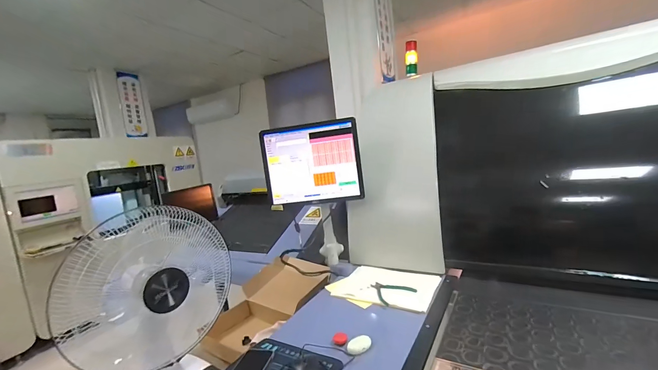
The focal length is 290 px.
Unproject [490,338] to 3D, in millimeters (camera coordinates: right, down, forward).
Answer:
(383, 364, 700)

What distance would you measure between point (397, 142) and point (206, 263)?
2.676 ft

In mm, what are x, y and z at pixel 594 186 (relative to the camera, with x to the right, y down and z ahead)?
(1292, 6, 1436)

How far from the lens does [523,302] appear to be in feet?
2.71

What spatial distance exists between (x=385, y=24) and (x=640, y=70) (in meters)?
1.48

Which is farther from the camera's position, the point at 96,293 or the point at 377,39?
the point at 377,39

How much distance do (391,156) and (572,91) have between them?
125.2cm

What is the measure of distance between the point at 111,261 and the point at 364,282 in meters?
0.79

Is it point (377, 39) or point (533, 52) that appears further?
point (377, 39)

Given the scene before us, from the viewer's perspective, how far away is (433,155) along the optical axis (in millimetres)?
1069

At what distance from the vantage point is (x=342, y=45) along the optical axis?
203.0cm

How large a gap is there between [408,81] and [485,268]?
2.705ft

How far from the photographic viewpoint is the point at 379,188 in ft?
3.82

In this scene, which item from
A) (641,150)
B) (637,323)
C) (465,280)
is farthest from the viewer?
(641,150)

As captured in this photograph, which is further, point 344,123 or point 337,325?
point 344,123

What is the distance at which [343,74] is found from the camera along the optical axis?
2060 millimetres

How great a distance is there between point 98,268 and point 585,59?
6.147ft

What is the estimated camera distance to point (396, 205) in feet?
3.72

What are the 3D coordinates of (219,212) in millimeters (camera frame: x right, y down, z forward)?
(-927, 235, 2487)

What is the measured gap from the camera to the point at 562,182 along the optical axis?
1.56 m

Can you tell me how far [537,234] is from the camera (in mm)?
1777

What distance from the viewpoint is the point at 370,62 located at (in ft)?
6.60

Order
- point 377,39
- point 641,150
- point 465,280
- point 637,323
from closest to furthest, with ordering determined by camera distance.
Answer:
1. point 637,323
2. point 465,280
3. point 641,150
4. point 377,39
